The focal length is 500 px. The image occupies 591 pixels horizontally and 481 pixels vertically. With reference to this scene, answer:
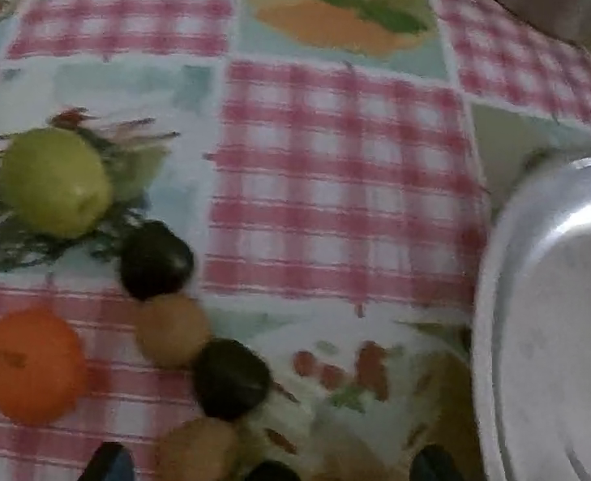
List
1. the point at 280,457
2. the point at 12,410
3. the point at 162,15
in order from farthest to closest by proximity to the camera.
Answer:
the point at 162,15 → the point at 280,457 → the point at 12,410

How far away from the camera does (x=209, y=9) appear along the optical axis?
24.8cm

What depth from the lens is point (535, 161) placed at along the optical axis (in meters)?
0.238

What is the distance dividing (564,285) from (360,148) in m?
0.114

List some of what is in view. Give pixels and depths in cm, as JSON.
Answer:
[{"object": "metal plate", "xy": [518, 265], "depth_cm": 20.0}]

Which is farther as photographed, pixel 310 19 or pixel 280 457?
pixel 310 19

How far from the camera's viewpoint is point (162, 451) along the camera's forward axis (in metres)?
0.143

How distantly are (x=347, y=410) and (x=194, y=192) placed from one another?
0.346ft

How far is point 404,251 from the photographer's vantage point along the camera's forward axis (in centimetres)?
20.3

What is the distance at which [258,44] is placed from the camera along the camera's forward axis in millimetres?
241

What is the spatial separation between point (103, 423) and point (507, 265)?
0.167m

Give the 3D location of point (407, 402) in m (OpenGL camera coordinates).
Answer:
(0.043, -0.060, -0.177)

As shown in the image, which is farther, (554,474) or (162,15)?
(162,15)

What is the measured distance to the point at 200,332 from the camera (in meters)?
0.160

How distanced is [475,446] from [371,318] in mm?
66

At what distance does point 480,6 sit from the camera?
0.956ft

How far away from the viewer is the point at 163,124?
0.215m

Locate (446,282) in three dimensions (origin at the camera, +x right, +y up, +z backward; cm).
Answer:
(6.3, -1.6, -20.0)
